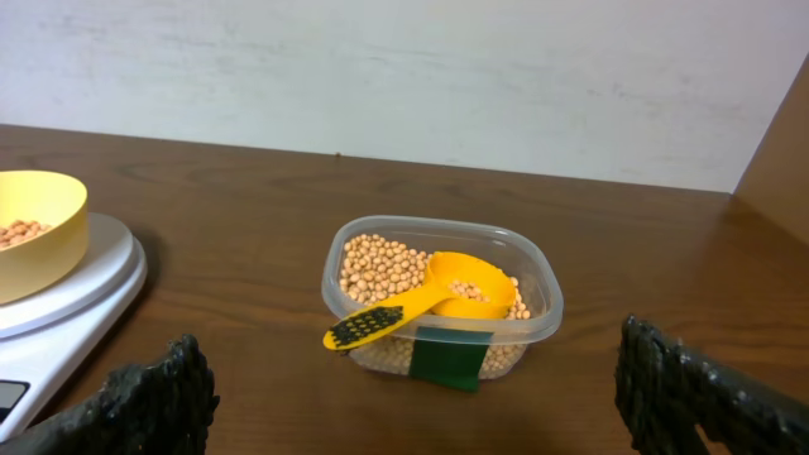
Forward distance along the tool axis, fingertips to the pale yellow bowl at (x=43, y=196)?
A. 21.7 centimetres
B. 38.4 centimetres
A
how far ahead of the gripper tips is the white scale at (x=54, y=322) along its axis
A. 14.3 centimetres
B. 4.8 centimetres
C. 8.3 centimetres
A
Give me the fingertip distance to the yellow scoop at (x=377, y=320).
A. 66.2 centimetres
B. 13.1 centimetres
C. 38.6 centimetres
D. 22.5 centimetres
B
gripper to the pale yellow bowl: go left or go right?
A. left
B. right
A
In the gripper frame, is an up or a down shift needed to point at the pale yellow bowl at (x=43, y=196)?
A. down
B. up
A
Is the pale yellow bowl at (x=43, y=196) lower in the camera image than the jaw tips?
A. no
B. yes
A
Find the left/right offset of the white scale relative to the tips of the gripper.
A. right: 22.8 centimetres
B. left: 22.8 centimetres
B
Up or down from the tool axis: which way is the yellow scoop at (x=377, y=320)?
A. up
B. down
B
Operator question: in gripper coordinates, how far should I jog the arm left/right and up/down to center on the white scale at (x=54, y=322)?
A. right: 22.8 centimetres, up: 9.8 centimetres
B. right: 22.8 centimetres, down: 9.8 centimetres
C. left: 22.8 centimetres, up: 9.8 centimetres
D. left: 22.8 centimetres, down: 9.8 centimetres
D
